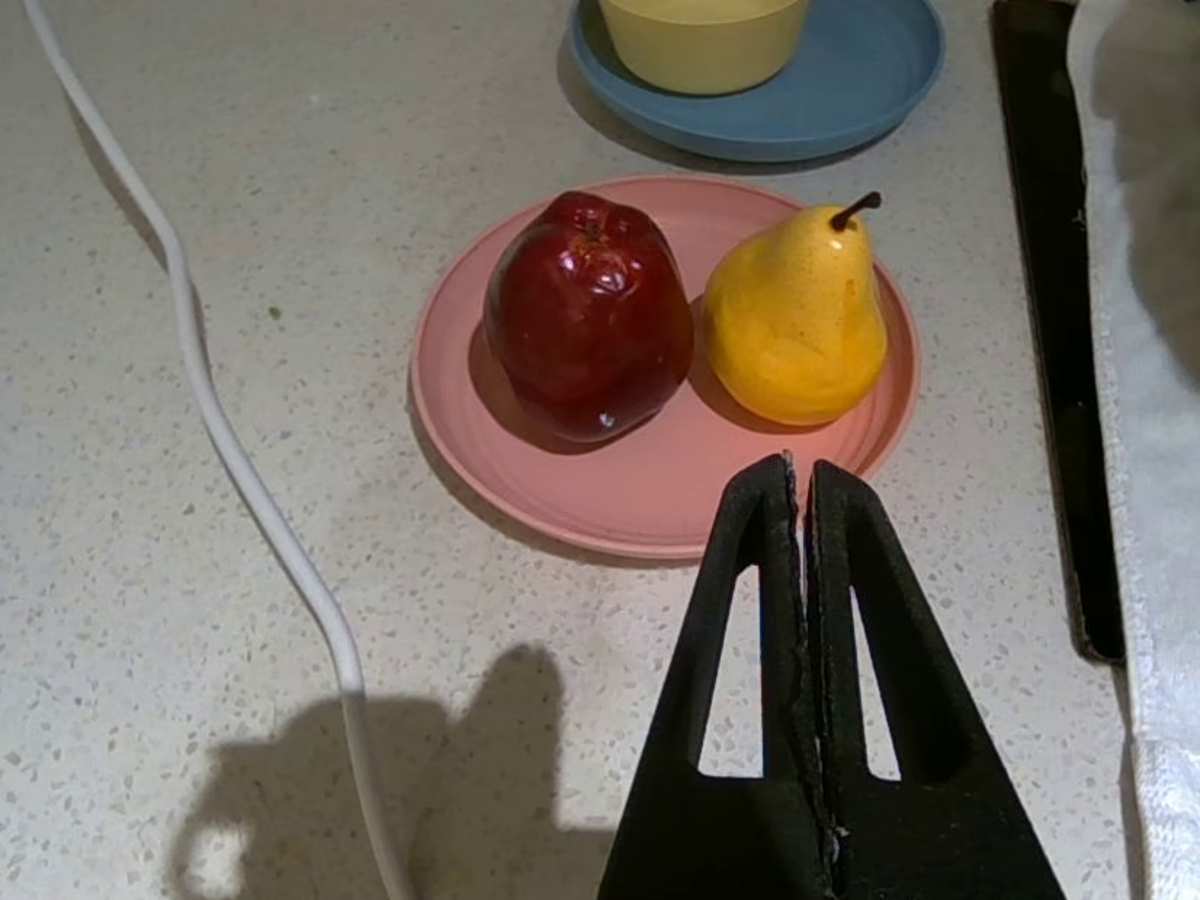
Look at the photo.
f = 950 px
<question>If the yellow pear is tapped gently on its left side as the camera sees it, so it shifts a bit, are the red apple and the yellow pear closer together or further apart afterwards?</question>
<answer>further apart</answer>
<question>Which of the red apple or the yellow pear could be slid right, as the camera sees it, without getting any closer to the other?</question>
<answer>the yellow pear</answer>
